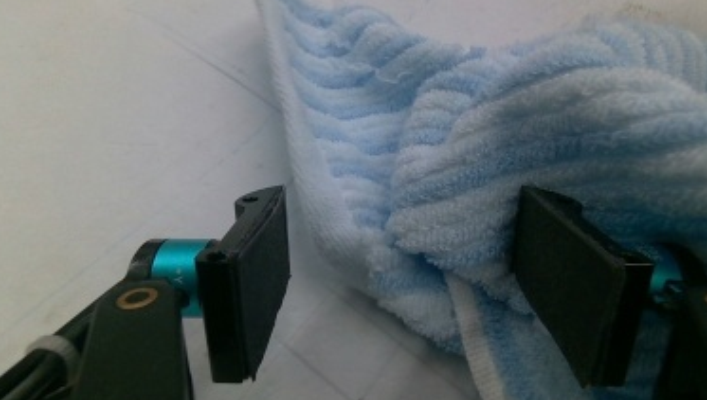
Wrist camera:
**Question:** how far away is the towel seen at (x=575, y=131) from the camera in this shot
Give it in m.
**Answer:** The depth of the towel seen at (x=575, y=131) is 0.088 m.

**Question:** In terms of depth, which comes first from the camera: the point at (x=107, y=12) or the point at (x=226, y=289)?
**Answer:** Looking at the point at (x=107, y=12) and the point at (x=226, y=289), the camera sits closer to the point at (x=226, y=289).

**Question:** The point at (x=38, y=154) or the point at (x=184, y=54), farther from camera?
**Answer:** Between the point at (x=38, y=154) and the point at (x=184, y=54), the one lying at greater depth is the point at (x=184, y=54).

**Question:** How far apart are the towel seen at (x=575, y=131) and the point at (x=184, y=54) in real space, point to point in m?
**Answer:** The distance separating the towel seen at (x=575, y=131) and the point at (x=184, y=54) is roughly 0.152 m.

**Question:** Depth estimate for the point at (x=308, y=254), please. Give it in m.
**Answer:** Relative to the camera, the point at (x=308, y=254) sits at a depth of 0.108 m.

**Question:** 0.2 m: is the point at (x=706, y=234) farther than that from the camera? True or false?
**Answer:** False

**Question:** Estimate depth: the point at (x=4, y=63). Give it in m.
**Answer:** The depth of the point at (x=4, y=63) is 0.158 m.

